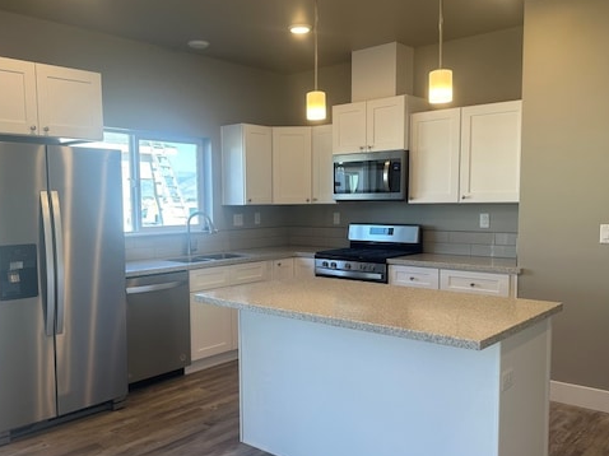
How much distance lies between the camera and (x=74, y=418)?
11.2 ft

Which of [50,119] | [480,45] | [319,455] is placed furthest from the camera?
[480,45]

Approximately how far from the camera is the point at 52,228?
317cm

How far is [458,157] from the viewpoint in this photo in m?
4.40

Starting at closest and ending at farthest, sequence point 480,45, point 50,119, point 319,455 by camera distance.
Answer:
1. point 319,455
2. point 50,119
3. point 480,45

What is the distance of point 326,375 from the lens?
2.73 meters

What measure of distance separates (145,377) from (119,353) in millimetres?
478

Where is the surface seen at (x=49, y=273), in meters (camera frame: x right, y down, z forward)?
(-1.50, 0.27, 3.16)

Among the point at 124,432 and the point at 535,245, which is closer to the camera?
the point at 124,432

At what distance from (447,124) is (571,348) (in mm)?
1873

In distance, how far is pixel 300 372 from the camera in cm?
284

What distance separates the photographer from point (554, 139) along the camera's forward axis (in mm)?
3794

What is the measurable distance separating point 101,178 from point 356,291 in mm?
1760

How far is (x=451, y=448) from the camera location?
2.34 metres

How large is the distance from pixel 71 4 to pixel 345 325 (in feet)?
9.49

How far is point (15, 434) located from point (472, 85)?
13.9 feet

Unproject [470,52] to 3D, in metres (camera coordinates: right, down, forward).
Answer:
(1.37, -1.45, 4.73)

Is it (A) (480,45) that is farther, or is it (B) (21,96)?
(A) (480,45)

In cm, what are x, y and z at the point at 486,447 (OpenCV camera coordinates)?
(73, 88, 224)

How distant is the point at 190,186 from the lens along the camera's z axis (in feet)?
16.8

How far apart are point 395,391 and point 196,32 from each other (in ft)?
10.4

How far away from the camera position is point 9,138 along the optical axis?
11.0ft

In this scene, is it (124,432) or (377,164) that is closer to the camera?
(124,432)
